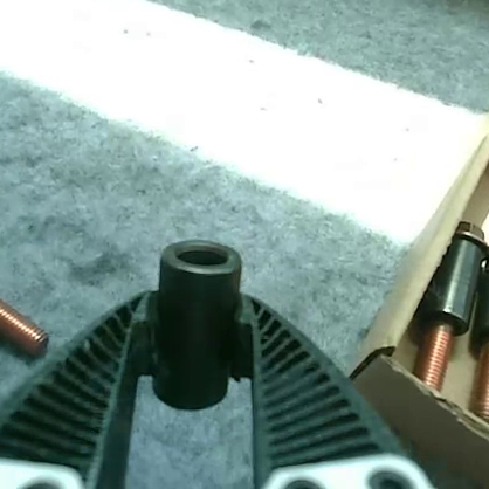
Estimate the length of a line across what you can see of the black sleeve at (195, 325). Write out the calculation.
Real size ≈ 4.0 cm
Edge pixels: (186, 410), (205, 241)
Apparent size = √((205 − 186)² + (410 − 241)²) = 170 px
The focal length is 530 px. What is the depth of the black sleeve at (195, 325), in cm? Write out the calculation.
Distance from the camera = focal length × real size ÷ apparent size = 530 × 4.0 ÷ 170 = 12.5 cm
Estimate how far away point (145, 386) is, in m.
0.184
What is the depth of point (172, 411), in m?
0.180
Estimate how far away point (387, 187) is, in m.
0.240
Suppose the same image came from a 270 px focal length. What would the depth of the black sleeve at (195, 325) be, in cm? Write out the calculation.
Distance from the camera = focal length × real size ÷ apparent size = 270 × 4.0 ÷ 170 = 6.4 cm
